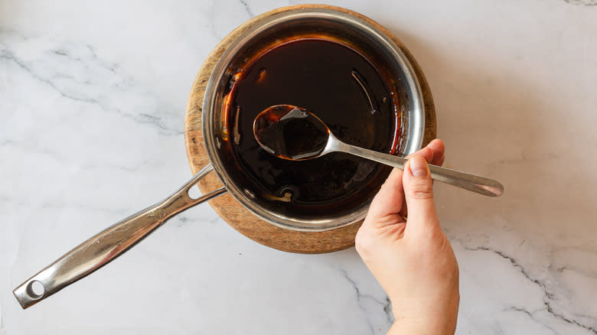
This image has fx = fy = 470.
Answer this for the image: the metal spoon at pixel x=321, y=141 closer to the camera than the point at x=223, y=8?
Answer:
yes
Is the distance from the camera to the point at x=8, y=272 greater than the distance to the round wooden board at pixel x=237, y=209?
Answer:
yes
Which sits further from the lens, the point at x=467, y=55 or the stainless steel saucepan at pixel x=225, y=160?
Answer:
point at x=467, y=55
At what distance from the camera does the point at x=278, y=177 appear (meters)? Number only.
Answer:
0.353
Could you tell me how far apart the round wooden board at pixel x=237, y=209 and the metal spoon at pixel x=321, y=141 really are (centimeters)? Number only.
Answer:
9.1
